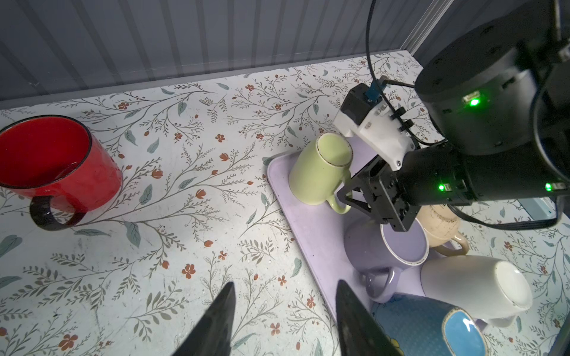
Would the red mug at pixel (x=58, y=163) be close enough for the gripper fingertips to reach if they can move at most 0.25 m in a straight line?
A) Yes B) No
B
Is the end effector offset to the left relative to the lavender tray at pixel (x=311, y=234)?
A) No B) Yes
B
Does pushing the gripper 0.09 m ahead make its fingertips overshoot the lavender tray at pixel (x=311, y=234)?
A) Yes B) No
B
